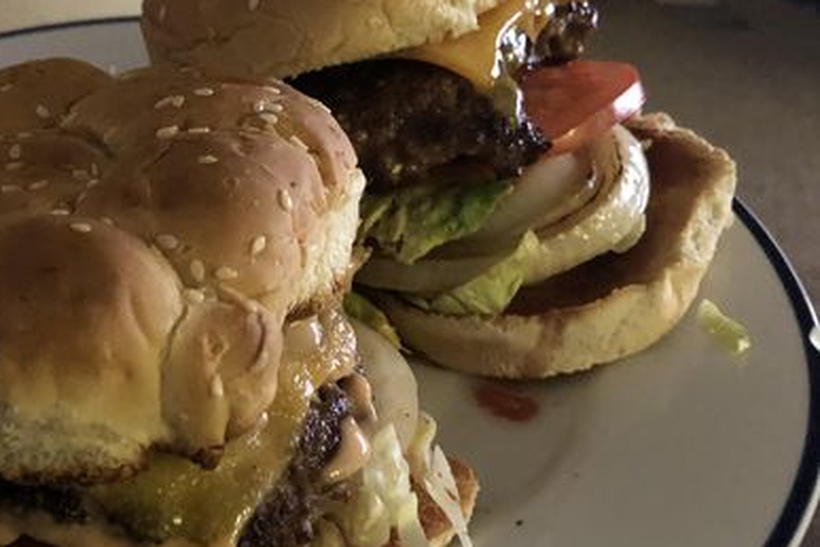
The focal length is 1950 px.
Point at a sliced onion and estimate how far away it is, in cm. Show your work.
Location: (554, 238)
Endpoints: (371, 287), (647, 185)
Size in pixels = √((647 - 371)² + (287 - 185)²) = 294 px
Real size ≈ 6.9 cm
Depth = focal length × real size / size in pixels = 1950 × 6.9 / 294 = 45.8 cm
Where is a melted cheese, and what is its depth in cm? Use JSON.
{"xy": [183, 486], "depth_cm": 35.1}
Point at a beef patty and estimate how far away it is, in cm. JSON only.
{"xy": [261, 528], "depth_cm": 36.1}
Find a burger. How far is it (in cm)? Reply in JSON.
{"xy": [465, 109], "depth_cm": 44.1}
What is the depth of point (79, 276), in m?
0.332
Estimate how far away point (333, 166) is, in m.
0.371
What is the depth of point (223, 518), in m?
0.352
